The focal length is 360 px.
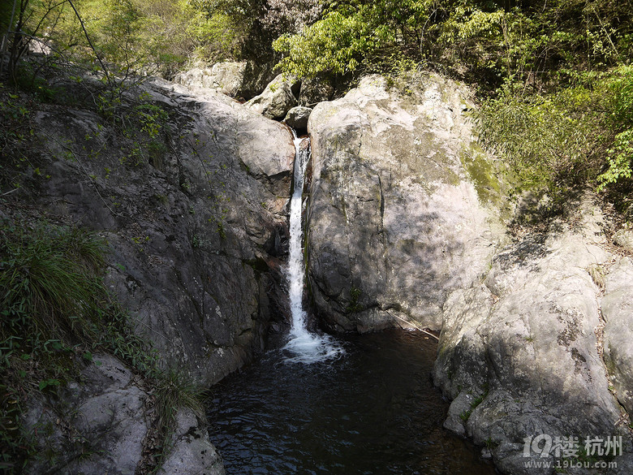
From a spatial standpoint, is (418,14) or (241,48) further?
(241,48)

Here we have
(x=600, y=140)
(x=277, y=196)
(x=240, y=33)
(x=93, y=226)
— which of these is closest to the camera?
(x=93, y=226)

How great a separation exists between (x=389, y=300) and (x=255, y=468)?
5703mm

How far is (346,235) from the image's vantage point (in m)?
10.2

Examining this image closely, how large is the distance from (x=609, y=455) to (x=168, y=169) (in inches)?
391

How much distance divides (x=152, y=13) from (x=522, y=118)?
20.2 metres

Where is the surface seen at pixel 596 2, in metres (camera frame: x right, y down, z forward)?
(7.30, -6.10, 9.41)

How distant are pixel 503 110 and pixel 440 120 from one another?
2.30 m

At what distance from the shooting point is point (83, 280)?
460 cm

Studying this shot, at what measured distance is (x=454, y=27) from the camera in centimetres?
1175

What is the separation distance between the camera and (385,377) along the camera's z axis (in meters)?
7.76

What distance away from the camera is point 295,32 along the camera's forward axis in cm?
1408

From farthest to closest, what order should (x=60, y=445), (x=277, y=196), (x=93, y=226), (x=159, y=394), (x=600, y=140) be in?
(x=277, y=196) → (x=600, y=140) → (x=93, y=226) → (x=159, y=394) → (x=60, y=445)

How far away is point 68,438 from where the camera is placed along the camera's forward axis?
3486 mm

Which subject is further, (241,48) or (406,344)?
(241,48)

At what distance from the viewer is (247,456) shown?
555cm

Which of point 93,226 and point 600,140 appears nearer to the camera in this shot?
point 93,226

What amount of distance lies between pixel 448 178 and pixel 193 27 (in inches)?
574

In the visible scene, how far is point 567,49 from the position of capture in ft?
35.1

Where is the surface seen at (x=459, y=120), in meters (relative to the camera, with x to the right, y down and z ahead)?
(4.67, -3.81, 11.78)

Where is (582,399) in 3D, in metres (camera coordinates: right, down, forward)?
(4.05, 2.46, 5.51)

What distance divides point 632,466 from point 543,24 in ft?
37.3

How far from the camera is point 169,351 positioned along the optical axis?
20.6 ft
